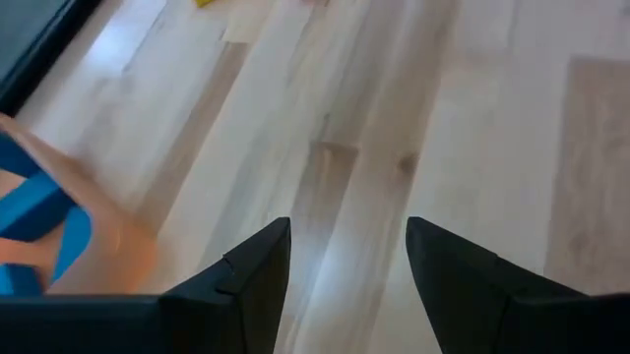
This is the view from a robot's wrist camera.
the blue block at column 35, row 206 L-R distance from jaws (millimeters)	left: 231
the blue block at column 35, row 206 observed depth (millimeters)	246
